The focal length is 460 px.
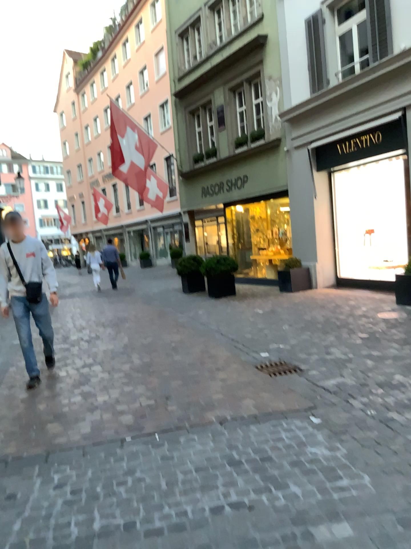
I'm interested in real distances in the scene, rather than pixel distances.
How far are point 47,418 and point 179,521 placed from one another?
186 centimetres

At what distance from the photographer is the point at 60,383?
4453 millimetres

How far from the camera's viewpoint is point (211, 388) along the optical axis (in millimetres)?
3953

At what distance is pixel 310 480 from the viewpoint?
238 centimetres

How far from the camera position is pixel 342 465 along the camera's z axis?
2.52 m

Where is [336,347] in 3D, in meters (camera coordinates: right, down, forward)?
(1.40, 0.84, 4.89)

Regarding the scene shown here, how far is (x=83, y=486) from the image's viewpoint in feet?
8.19

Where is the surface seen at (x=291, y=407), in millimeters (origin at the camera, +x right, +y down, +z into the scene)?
(646, 1035, 3424)

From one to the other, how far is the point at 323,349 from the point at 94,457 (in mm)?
2812

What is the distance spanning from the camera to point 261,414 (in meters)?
3.34

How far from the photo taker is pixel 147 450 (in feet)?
9.41

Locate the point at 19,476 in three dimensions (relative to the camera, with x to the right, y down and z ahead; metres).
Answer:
(-1.09, 1.22, 2.70)

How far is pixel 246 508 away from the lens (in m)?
2.17

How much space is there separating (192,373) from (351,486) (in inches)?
88.7

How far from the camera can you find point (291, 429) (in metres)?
3.04
